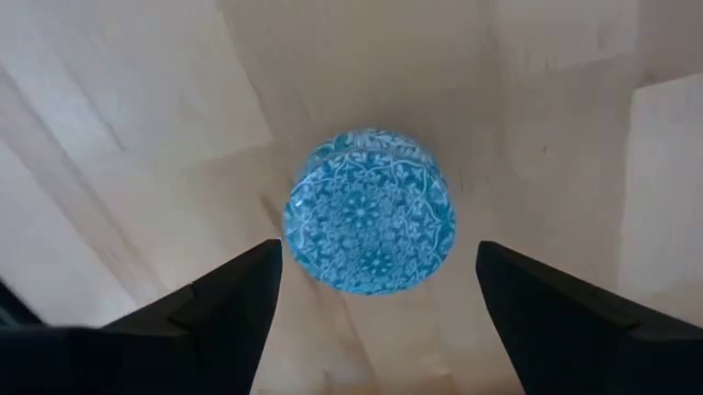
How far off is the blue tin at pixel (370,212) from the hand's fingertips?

Estimated at 1.5 cm.

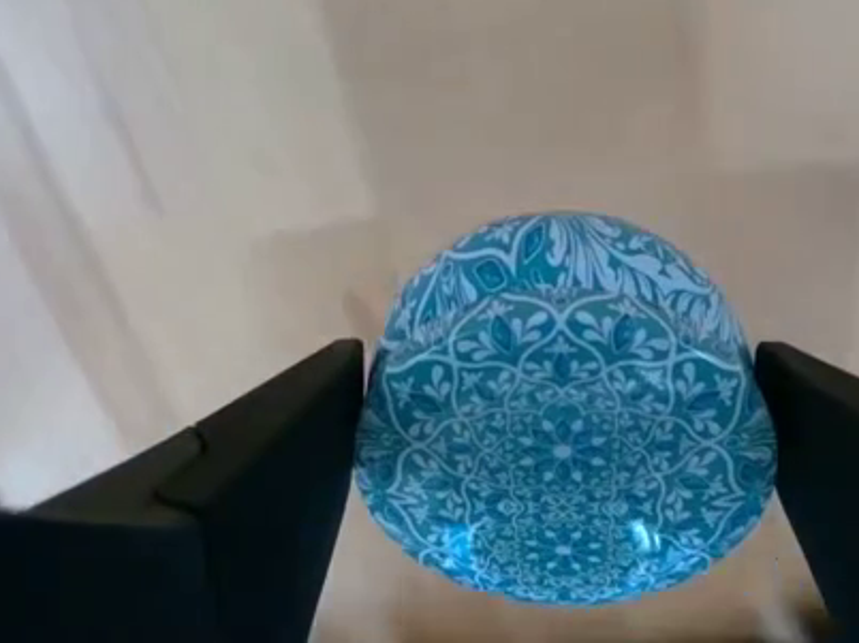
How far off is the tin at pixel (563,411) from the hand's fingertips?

Estimated at 1.7 cm.

